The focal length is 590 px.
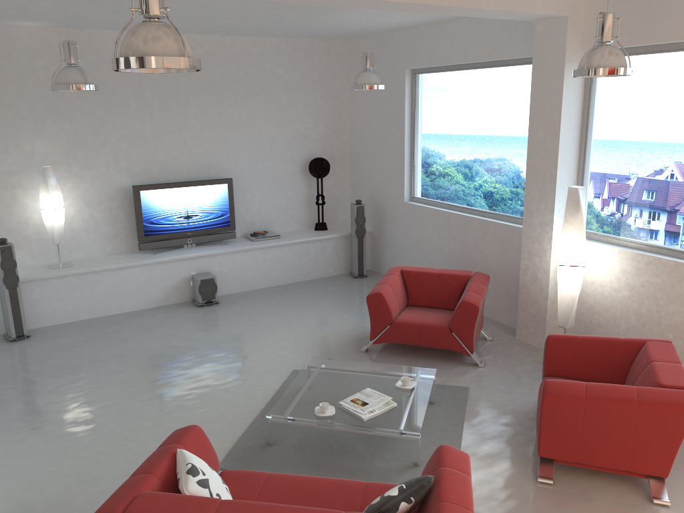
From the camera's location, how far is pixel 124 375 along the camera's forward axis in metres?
5.83

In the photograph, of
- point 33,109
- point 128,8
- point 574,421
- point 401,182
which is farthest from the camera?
point 401,182

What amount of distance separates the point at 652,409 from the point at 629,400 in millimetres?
137

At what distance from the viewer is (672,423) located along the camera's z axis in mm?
3758

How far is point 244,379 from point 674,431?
363 cm

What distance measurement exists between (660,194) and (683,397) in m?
2.19

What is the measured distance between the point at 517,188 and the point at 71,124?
5.50 meters

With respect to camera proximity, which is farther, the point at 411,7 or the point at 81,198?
the point at 81,198

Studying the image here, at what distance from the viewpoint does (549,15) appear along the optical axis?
539 centimetres

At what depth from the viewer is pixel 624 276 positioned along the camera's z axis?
5.53 meters

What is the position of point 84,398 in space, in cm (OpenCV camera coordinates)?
(-234, 129, 539)

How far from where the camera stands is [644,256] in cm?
533

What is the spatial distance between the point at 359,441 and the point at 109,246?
4.93 m

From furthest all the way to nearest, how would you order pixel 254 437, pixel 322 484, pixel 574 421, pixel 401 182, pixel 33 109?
pixel 401 182 > pixel 33 109 > pixel 254 437 > pixel 574 421 > pixel 322 484

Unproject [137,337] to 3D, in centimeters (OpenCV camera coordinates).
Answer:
(-234, 93, 680)

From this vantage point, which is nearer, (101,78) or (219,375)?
(219,375)

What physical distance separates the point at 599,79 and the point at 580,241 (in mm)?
1573

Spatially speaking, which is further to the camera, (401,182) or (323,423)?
(401,182)

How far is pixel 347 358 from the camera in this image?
6.14 m

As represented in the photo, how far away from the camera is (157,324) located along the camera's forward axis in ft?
23.6

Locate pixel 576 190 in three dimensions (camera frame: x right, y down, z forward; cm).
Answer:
(214, -60, 540)

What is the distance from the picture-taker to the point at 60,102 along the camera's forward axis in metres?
7.32

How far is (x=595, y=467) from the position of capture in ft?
13.3
